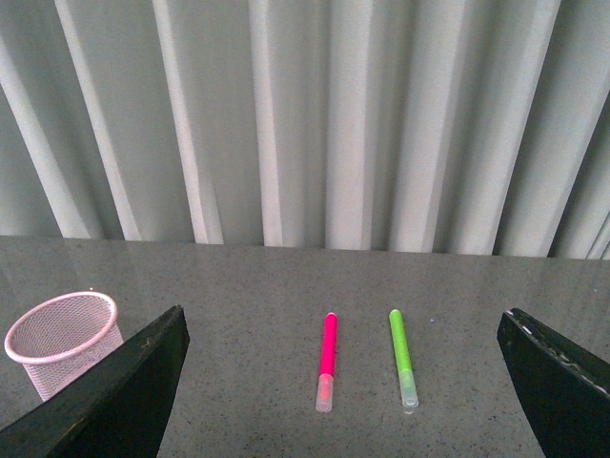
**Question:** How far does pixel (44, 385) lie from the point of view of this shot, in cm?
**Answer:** 32.1 cm or so.

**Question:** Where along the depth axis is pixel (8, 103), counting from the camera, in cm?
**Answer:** Around 58.8 cm.

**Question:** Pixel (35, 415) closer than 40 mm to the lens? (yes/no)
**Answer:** No

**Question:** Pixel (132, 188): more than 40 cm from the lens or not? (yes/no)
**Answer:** Yes

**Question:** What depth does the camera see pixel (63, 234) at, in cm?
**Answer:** That's 69.5 cm.

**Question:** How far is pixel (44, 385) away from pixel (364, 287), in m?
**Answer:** Best guess: 0.392 m.

